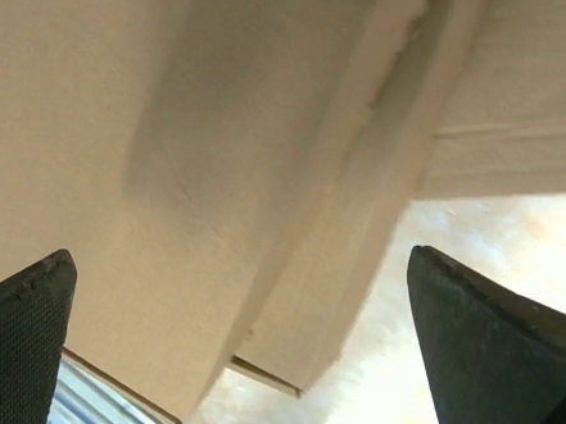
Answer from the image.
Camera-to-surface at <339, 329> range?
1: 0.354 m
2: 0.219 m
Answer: 2: 0.219 m
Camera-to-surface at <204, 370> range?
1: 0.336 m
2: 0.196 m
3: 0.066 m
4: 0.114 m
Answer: 2: 0.196 m
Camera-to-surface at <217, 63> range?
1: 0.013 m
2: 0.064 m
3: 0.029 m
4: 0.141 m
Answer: 4: 0.141 m
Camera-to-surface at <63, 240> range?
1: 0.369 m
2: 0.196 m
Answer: 2: 0.196 m
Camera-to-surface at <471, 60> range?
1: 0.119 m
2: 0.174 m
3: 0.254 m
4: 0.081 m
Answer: 2: 0.174 m
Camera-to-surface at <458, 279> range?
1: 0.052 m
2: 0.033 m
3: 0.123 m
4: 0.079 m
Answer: 3: 0.123 m
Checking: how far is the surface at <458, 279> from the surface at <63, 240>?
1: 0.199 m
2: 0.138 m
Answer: 2: 0.138 m
